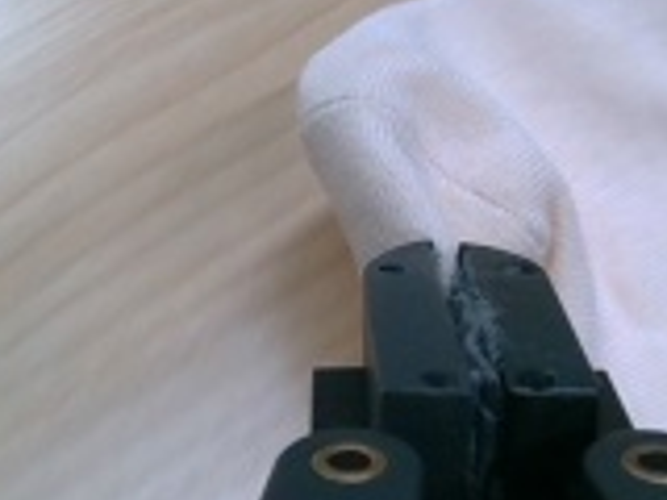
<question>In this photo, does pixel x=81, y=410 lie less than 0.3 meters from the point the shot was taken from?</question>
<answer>Yes</answer>
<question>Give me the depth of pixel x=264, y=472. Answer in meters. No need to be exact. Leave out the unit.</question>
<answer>0.13</answer>
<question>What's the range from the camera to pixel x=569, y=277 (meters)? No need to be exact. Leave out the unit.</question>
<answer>0.13</answer>
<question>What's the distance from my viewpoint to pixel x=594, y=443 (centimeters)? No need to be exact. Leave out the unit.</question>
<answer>7</answer>
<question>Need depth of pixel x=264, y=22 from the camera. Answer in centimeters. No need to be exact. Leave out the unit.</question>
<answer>18</answer>
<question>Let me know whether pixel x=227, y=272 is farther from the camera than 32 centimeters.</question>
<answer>No</answer>
